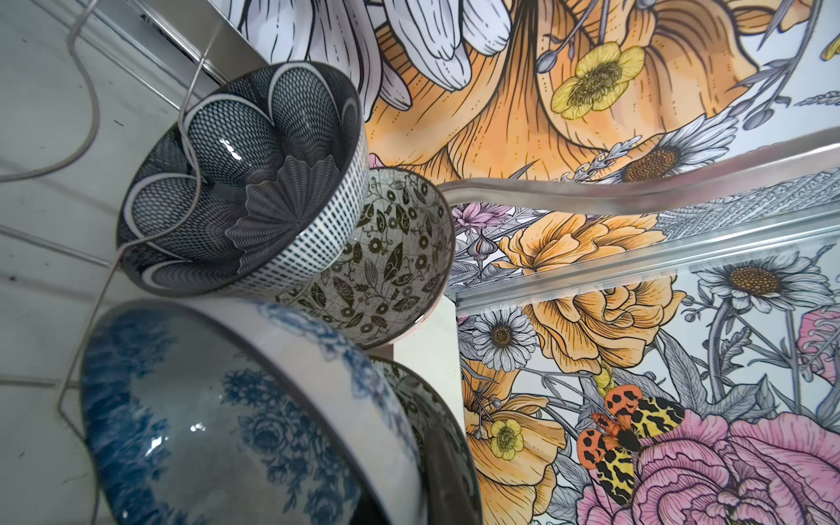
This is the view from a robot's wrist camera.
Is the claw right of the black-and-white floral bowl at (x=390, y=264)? yes
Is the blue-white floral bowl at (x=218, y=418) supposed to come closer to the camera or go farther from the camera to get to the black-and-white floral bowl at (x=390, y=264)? farther
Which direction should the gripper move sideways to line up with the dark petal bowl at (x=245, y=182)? left
